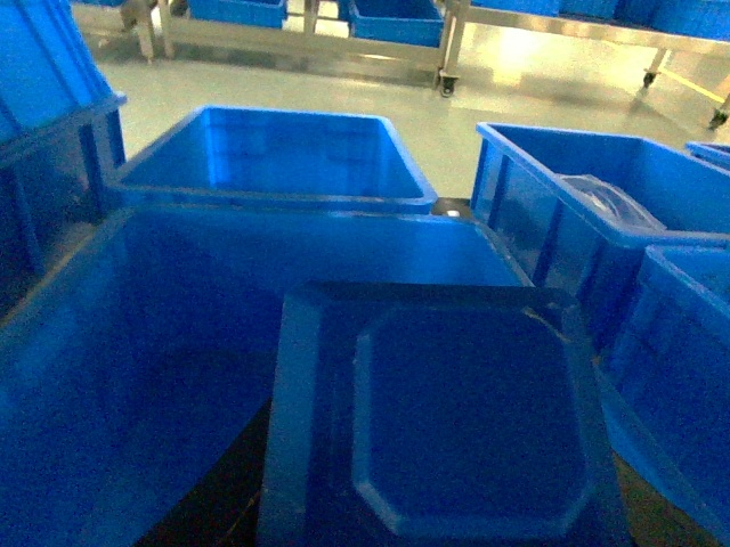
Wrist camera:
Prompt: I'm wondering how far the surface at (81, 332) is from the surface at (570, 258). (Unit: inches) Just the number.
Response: 19.0

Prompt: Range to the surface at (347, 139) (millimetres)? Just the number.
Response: 791

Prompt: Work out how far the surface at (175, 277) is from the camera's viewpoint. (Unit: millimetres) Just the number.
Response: 422

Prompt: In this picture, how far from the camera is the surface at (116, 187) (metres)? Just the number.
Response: 0.415

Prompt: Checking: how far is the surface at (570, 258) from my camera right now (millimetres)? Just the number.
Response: 533

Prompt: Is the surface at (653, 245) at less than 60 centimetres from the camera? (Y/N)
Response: Y.

